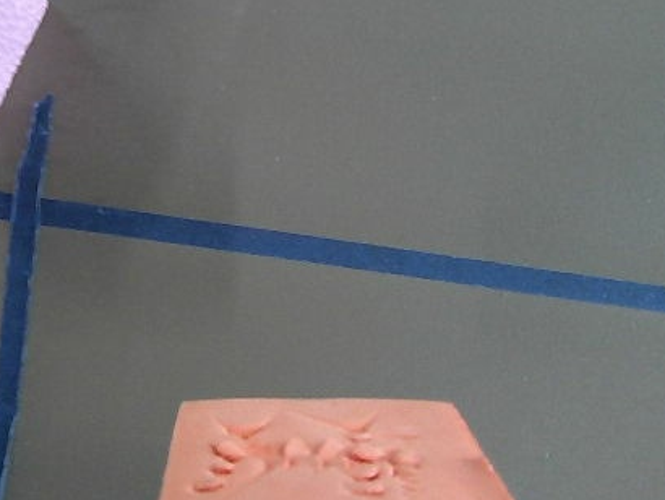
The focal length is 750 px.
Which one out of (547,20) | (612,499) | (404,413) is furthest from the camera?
(612,499)

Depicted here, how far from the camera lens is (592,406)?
297 millimetres

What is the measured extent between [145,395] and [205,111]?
106mm

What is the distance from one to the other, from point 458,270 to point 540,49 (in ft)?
0.28

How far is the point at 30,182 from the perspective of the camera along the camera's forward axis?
261 mm

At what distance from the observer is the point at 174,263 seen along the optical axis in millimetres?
271

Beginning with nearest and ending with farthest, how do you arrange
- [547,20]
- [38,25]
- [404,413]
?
[404,413]
[38,25]
[547,20]

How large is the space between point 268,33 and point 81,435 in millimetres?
161

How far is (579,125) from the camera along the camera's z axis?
284 mm

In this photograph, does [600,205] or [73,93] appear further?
[600,205]

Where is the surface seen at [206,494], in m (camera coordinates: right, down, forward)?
(-0.022, 0.042, 0.132)

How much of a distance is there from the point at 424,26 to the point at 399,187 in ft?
0.19

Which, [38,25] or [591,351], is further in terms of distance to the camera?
[591,351]

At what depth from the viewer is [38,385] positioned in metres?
0.27

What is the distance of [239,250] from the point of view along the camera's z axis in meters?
0.27

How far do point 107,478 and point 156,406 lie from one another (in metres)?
0.03

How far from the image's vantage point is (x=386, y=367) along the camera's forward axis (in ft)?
0.94

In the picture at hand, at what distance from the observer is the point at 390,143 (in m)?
0.28

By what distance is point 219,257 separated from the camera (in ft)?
0.90

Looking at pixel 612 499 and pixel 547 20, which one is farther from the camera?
pixel 612 499

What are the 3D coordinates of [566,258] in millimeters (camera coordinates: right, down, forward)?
(87, 3, 289)

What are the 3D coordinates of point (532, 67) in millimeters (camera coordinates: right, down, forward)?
(73, -67, 280)

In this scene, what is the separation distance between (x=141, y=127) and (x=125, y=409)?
103mm
